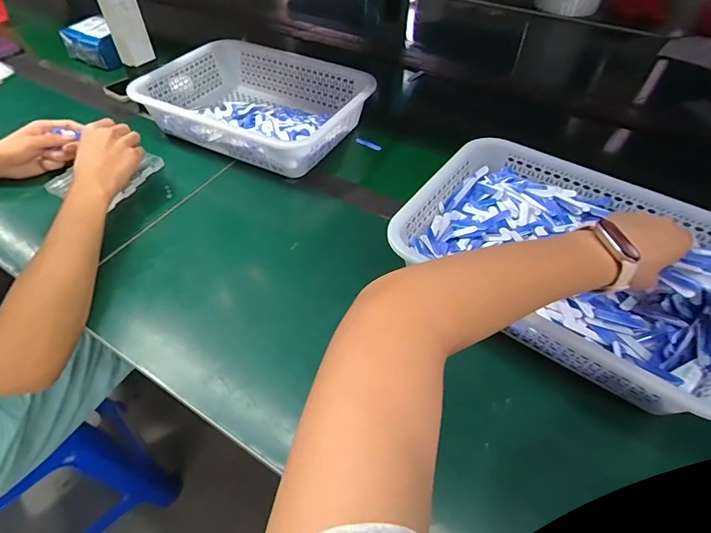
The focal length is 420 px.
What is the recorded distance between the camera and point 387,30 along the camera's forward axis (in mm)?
1322

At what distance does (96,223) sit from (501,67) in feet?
3.95

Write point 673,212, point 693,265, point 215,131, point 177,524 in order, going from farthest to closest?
point 177,524
point 215,131
point 673,212
point 693,265

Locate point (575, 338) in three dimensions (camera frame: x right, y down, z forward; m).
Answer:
(0.199, 0.065, 0.383)

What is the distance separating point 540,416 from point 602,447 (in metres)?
0.06

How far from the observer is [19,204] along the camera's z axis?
630mm

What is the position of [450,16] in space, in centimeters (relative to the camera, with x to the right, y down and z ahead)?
(30.3, -79.9, 134.4)

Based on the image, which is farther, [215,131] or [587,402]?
[215,131]

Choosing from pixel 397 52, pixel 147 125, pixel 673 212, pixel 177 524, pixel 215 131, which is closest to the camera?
pixel 673 212

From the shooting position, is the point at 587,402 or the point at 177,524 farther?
the point at 177,524

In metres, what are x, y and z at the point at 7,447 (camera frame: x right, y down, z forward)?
(-0.480, 0.250, 0.564)

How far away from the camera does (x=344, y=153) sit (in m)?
0.72

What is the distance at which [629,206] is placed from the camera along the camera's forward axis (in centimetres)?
52.2

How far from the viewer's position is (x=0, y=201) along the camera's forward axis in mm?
629

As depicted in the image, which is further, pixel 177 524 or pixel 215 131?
pixel 177 524

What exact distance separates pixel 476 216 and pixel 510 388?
21.6 centimetres

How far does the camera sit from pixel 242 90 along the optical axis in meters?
0.81

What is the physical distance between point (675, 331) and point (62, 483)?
1.25 m

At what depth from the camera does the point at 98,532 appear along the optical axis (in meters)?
0.92

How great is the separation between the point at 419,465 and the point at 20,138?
2.412 feet

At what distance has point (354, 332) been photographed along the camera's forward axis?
242 millimetres

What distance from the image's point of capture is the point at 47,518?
0.95m

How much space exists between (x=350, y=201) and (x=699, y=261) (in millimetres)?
408
